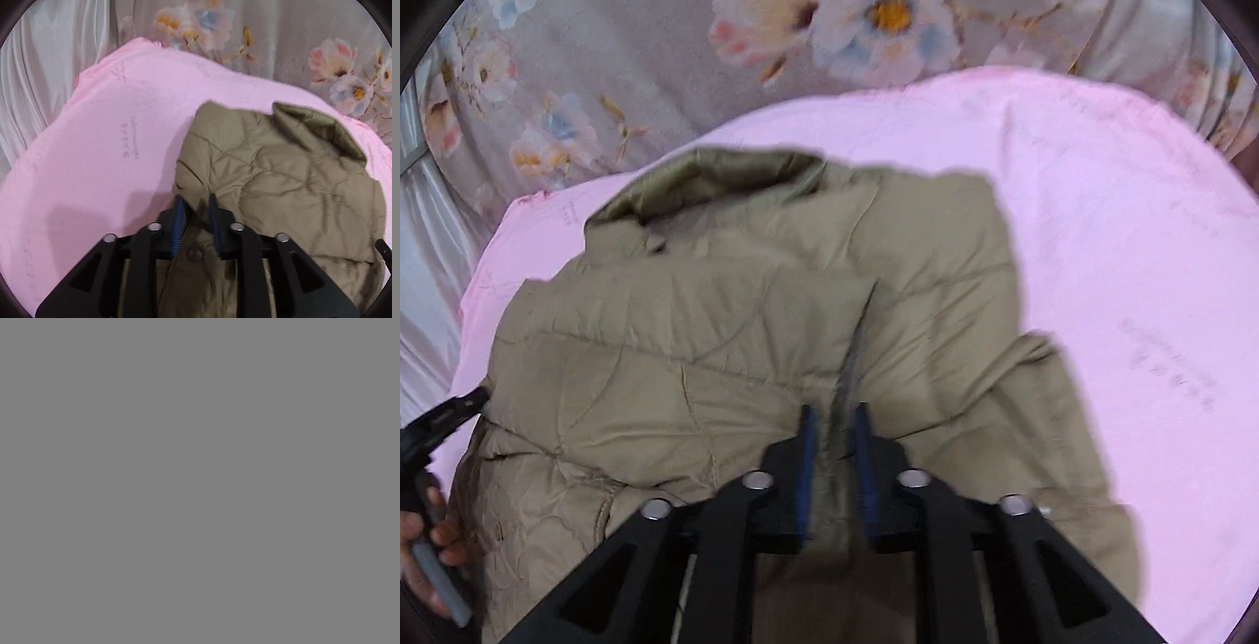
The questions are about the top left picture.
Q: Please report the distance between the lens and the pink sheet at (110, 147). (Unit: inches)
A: 8.5 in.
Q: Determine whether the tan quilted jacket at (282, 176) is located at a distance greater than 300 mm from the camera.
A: No.
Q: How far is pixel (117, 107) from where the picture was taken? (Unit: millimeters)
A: 268 mm.
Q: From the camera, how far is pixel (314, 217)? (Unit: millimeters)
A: 113 mm.
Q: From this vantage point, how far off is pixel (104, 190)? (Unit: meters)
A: 0.168 m.
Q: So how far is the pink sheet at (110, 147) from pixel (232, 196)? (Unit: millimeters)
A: 198 mm.
